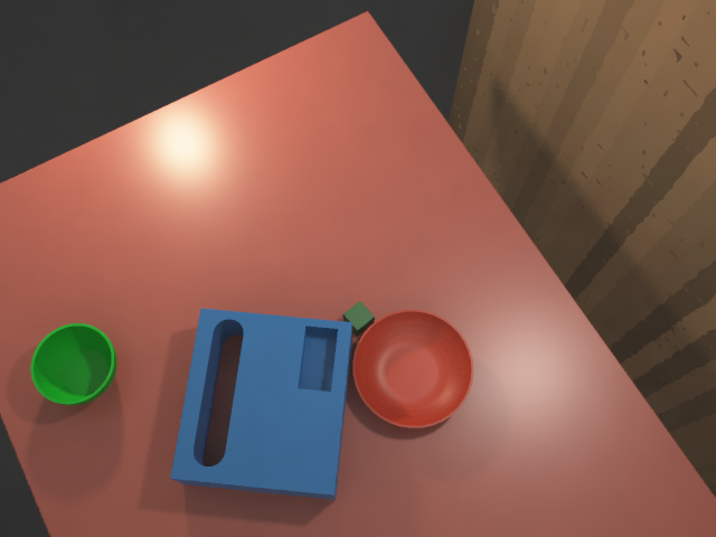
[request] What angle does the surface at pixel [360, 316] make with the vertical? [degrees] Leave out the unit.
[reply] 90
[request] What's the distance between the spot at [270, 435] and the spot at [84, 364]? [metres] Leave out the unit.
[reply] 0.288
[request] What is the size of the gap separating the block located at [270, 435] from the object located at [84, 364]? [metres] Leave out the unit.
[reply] 0.101
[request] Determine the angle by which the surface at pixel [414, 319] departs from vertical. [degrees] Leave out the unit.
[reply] 42
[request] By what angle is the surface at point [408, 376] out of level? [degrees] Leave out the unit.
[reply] 0
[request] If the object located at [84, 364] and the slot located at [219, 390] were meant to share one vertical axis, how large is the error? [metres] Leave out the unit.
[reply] 0.195
